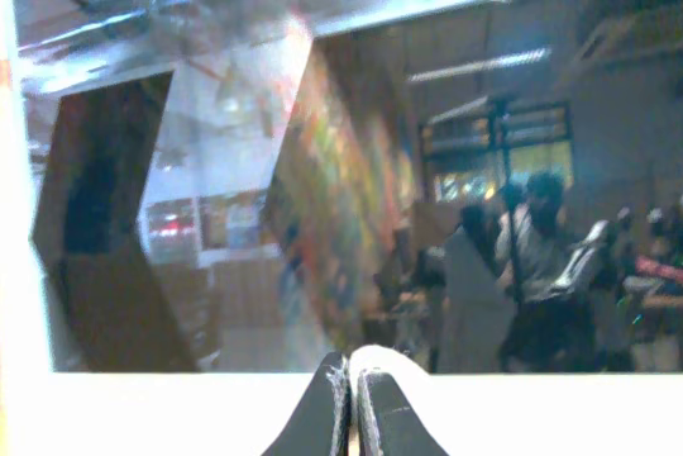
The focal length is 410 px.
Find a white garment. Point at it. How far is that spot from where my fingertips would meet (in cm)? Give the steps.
Where the fingertips would meet: pixel (350, 374), depth ≈ 9.5 cm
White garment: pixel (479, 317), depth ≈ 47.4 cm
Ahead = object depth - fingertip depth = 47.4 - 9.5 = 37.9 cm
Right of the fingertips ≈ 14.6 cm
Down from the fingertips ≈ 6.8 cm
Distance = √(ahead² + right² + down²) = √(37.9² + 14.6² + 6.8²) = 41.2 cm
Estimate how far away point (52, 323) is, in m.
0.646
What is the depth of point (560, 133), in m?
0.437
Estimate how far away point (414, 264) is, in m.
0.490
